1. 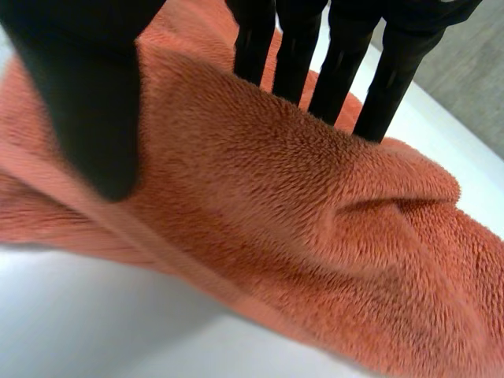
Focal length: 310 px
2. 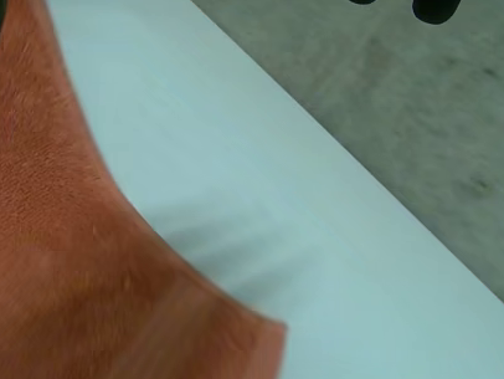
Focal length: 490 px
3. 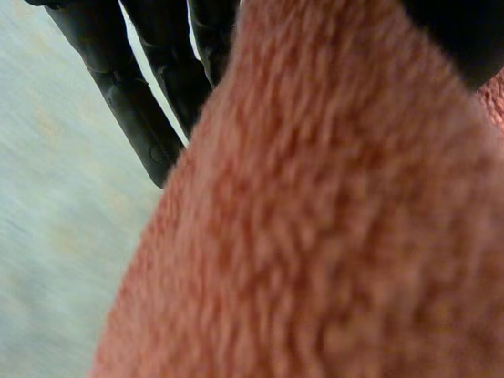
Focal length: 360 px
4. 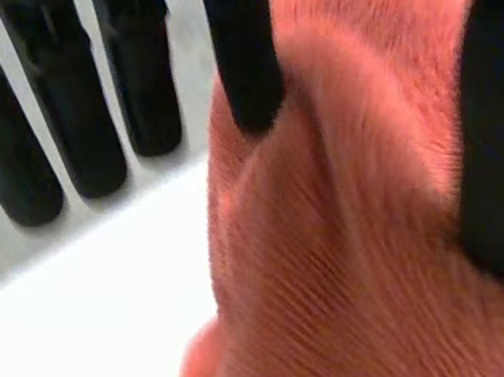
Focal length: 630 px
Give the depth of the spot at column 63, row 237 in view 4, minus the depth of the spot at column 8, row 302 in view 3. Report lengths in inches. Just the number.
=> 6.8
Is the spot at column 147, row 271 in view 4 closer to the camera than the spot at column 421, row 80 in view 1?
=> Yes
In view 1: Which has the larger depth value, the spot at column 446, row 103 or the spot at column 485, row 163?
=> spot at column 446, row 103
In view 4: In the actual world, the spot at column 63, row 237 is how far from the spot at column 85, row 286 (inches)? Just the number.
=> 6.6
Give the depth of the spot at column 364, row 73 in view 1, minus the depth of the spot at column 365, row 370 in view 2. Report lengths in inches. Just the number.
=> 7.3
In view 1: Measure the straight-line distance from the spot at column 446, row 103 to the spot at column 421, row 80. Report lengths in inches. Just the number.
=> 2.7
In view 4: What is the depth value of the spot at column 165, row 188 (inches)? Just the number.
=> 30.1
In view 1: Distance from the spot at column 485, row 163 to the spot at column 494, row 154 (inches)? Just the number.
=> 3.3
